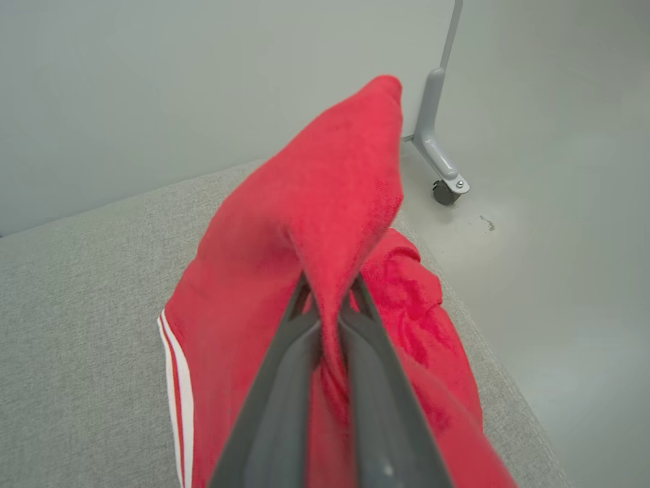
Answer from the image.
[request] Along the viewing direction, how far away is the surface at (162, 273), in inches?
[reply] 11.7in
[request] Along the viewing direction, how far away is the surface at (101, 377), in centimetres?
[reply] 24.6cm
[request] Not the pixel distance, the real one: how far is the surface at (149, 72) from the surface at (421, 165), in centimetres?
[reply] 65.5cm
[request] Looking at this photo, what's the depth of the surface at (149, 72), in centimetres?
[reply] 49.4cm
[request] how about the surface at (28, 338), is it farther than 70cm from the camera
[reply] No
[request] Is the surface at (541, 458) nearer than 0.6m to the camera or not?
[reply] Yes
